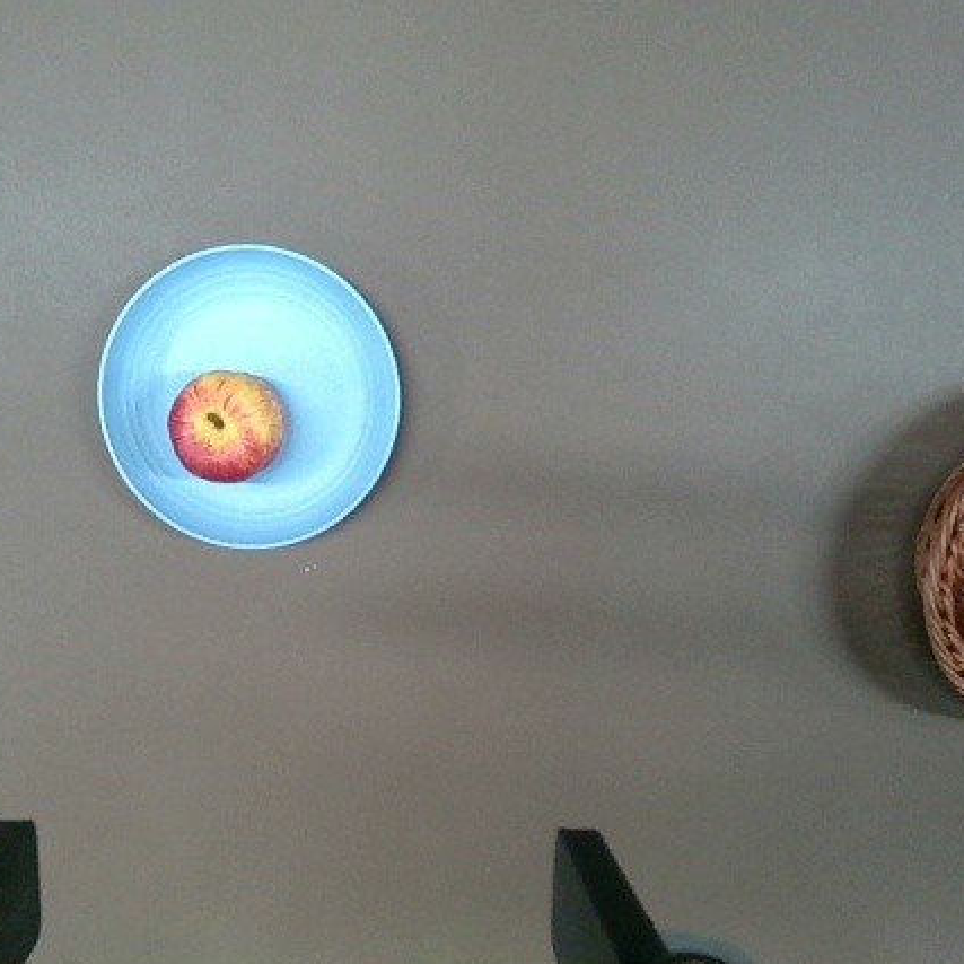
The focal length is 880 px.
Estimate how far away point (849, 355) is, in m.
0.60
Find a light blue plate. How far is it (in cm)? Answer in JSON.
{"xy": [263, 312], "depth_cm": 58.2}
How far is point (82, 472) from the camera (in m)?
0.61
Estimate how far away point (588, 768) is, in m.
0.67
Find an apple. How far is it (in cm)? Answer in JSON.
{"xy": [226, 416], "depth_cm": 54.1}
